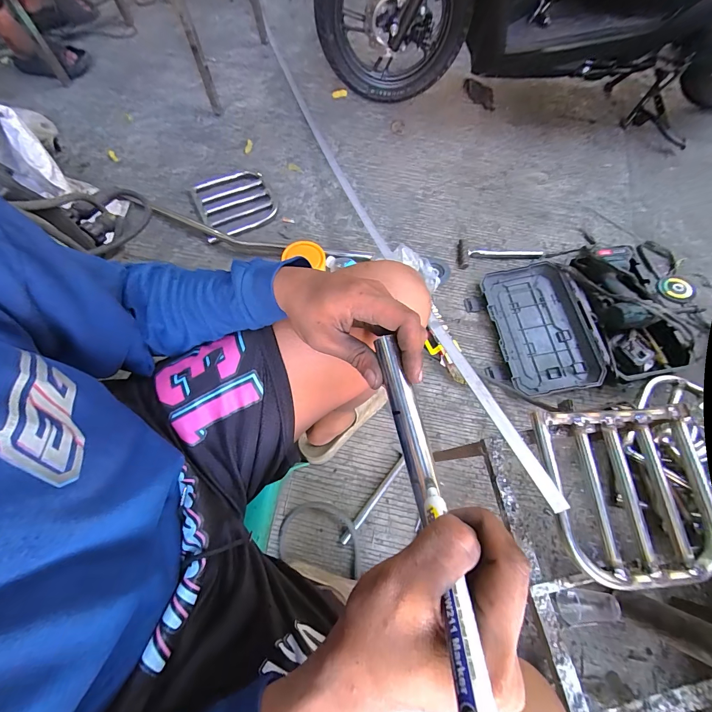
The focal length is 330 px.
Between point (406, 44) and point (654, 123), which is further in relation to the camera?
point (654, 123)

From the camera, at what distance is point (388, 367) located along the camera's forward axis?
25.6cm

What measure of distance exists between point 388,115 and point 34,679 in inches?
61.68

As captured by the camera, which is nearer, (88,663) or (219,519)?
(88,663)

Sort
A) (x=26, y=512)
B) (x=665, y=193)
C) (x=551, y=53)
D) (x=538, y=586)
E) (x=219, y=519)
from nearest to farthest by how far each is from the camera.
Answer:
(x=26, y=512) → (x=219, y=519) → (x=538, y=586) → (x=551, y=53) → (x=665, y=193)

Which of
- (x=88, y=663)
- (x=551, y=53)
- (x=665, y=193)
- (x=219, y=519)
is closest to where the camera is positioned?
(x=88, y=663)

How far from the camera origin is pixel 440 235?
1.05 metres

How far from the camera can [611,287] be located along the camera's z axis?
89.9 cm

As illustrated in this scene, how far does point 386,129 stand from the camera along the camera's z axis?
1240 millimetres

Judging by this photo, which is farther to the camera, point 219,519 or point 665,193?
point 665,193

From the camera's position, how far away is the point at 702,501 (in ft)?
1.55

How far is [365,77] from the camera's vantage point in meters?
1.23

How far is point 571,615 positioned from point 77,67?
2.28 meters

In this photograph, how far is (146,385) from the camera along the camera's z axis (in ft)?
1.27

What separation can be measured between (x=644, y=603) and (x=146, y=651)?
2.706ft

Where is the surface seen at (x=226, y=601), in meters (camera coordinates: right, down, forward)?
(-0.123, 0.235, 0.316)

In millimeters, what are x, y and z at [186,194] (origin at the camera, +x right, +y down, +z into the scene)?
(-544, -516, 1090)

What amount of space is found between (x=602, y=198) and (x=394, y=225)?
73.3 centimetres

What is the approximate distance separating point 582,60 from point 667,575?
4.526 feet

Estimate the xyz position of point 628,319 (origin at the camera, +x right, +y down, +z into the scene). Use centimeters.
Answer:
(68.4, -8.9, 82.0)

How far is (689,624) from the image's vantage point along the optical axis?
54.5 cm

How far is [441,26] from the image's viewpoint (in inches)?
41.38

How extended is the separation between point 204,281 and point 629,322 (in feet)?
3.19
